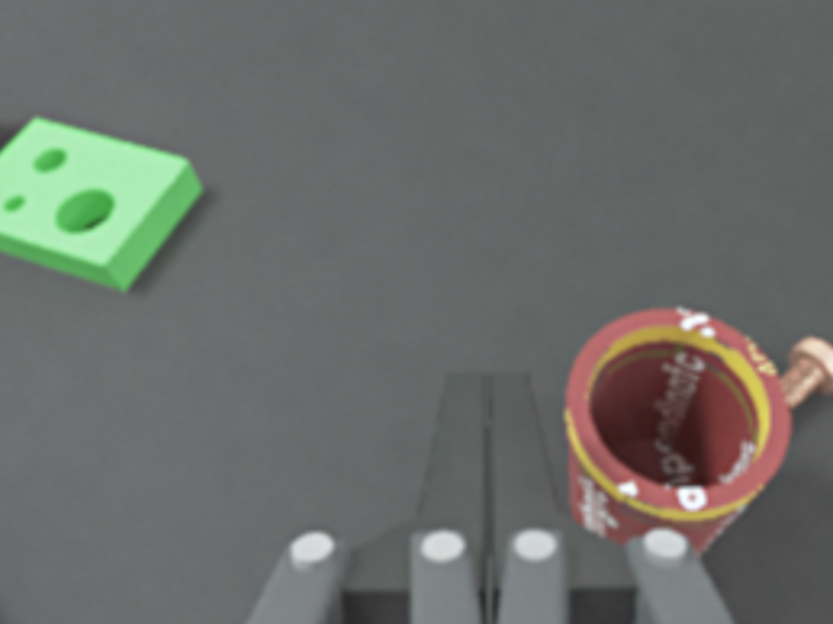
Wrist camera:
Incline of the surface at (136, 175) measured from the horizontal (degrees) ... 0
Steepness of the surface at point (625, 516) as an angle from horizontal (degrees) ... 87
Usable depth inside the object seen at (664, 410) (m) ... 0.06
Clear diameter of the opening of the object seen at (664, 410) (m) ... 0.04
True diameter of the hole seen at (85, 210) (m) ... 0.02
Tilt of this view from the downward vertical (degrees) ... 33
